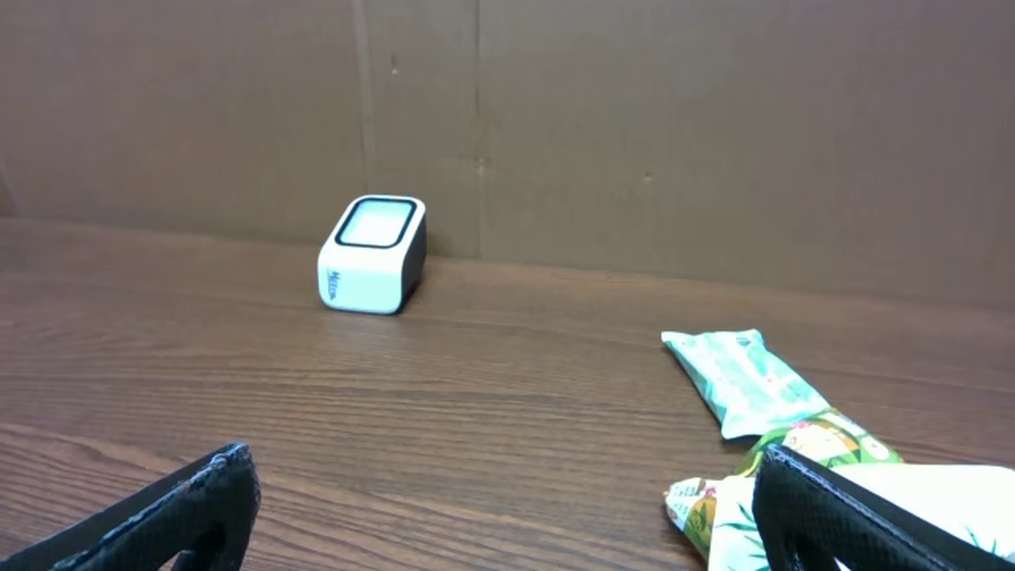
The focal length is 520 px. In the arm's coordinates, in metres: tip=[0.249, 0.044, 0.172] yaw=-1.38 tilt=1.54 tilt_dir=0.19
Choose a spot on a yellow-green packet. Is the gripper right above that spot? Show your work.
Yellow-green packet: at (708, 511)
Spot straight below the gripper: below the picture
Error right in the picture ~ 0.103 m
Error up in the picture ~ 0.111 m
Picture right, in the arm's axes = (cos(yaw), sin(yaw)) = (cos(-1.38), sin(-1.38)) = (0.190, -0.982)
Picture up, in the arm's axes = (-sin(yaw), cos(yaw)) = (0.982, 0.190)
Move = error right * picture right + error up * picture up = 0.103 * (0.190, -0.982) + 0.111 * (0.982, 0.190) = (0.129, -0.080) m
New position = tip + move = (0.249, 0.044) + (0.129, -0.080) = (0.378, -0.036) m
Distance to move = sqrt(0.129**2 + (-0.080)**2) = 0.152 m
Lined up (within 0.02 m)? 0.152 >= 0.02, so no
